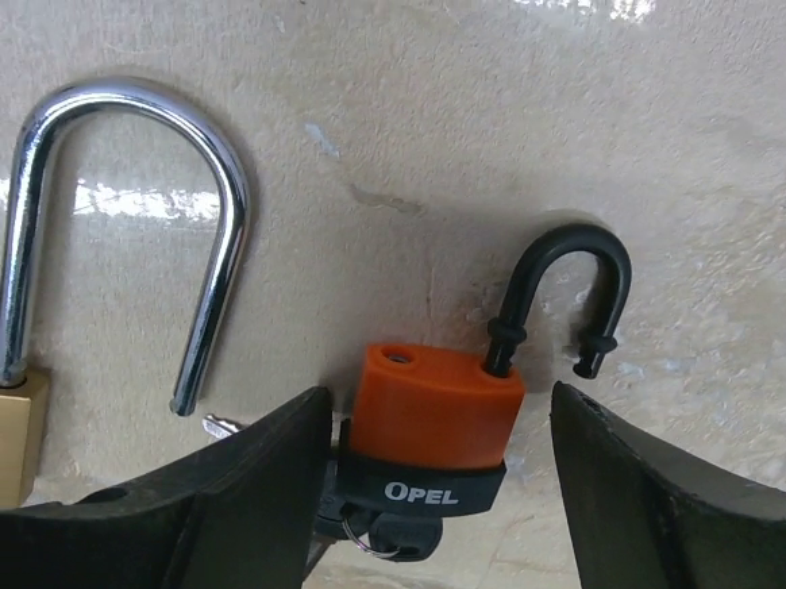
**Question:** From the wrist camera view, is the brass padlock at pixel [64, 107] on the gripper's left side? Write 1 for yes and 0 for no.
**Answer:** 1

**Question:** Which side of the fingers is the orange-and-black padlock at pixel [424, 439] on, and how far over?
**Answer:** 0.3cm left

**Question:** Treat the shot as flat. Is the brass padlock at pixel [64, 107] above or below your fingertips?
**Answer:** above

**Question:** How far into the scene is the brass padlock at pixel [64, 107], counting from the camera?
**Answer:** 10.3cm

